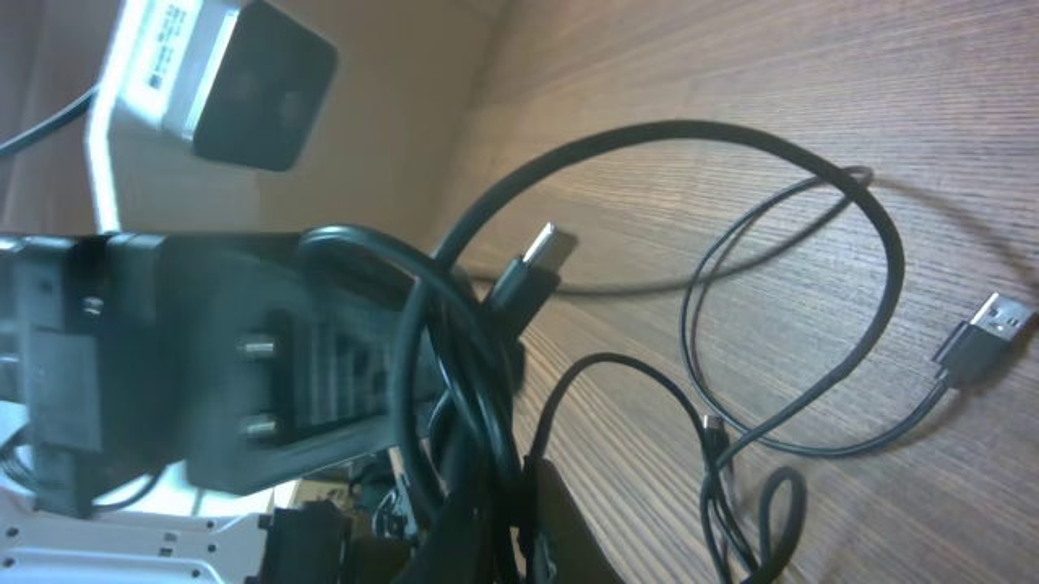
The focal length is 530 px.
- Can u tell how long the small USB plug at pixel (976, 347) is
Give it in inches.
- 1.4 inches
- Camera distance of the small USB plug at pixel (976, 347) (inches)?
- 7.2 inches
